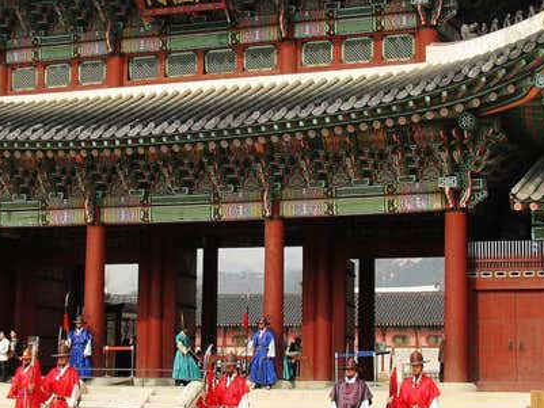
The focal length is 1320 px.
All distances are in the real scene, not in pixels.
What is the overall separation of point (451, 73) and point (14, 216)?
1029 centimetres

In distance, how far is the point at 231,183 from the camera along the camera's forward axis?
26.6 meters

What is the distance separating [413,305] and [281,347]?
125 ft

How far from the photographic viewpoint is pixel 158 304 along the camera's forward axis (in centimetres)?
2910

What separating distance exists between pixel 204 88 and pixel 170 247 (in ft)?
12.5

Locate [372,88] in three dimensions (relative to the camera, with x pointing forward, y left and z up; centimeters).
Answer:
(2526, -191, 220)

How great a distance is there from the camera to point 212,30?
2827 cm

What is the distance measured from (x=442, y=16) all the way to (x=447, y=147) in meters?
3.21

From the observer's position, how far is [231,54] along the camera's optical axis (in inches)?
1109

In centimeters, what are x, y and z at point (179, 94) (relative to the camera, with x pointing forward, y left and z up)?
(2810, 197, 235)

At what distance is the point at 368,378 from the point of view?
3331 centimetres

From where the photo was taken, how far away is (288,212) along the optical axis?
26055 mm

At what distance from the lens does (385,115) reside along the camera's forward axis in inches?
928

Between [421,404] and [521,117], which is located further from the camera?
[521,117]

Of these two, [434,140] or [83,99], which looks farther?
[83,99]

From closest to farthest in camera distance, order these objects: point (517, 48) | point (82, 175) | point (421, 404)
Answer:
1. point (421, 404)
2. point (517, 48)
3. point (82, 175)

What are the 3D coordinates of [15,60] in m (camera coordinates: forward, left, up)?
(29.95, 5.87, 3.29)

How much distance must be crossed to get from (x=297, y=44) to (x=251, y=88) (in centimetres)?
134

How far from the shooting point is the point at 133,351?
33.5 m

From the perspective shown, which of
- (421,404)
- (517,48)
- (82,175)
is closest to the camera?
(421,404)

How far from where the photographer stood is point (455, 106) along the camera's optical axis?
75.6 ft

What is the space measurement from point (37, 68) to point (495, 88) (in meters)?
11.7
